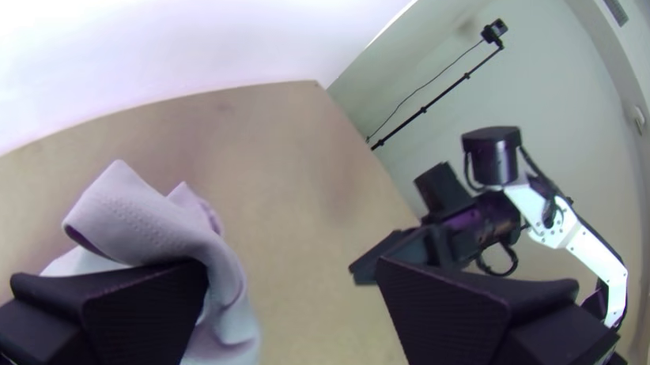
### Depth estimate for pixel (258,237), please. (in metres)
Around 0.34 m.

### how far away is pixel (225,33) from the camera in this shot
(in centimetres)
Depth: 34 cm.

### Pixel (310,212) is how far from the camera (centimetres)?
Pixel (310,212) sits about 43 cm away.

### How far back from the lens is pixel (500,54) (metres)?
Maybe 1.28 m.

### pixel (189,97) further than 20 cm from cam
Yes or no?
yes

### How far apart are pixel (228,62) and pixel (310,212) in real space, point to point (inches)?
Roughly 11 in.

